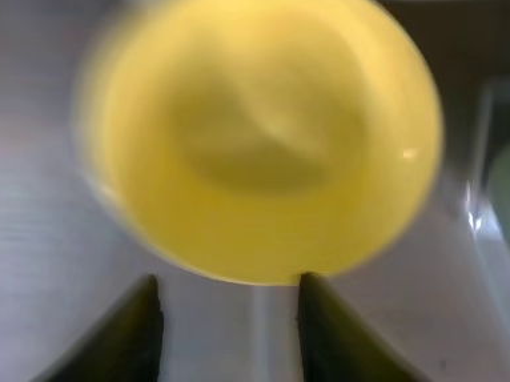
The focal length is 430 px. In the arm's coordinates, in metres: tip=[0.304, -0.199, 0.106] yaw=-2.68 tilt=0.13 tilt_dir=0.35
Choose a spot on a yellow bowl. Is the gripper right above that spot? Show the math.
Yellow bowl: pixel (257, 109)
Where the gripper would land: (265, 113)
Offset right in the picture ≈ -0.004 m
Offset up in the picture ≈ 0.002 m
Picture right, in the arm's axes = (cos(yaw), sin(yaw)) = (cos(-2.68), sin(-2.68)) = (-0.895, -0.445)
Picture up, in the arm's axes = (-sin(yaw), cos(yaw)) = (0.445, -0.895)
Move = offset right * picture right + offset up * picture up = -0.004 * (-0.895, -0.445) + 0.002 * (0.445, -0.895) = (0.004, 0.000) m
New position = tip + move = (0.304, -0.199) + (0.004, 0.000) = (0.308, -0.199) m
Distance to move = sqrt(0.004^2 + 0.000^2) = 0.004 m
Lined up (within 0.02 m)? 0.004 < 0.02, so yes
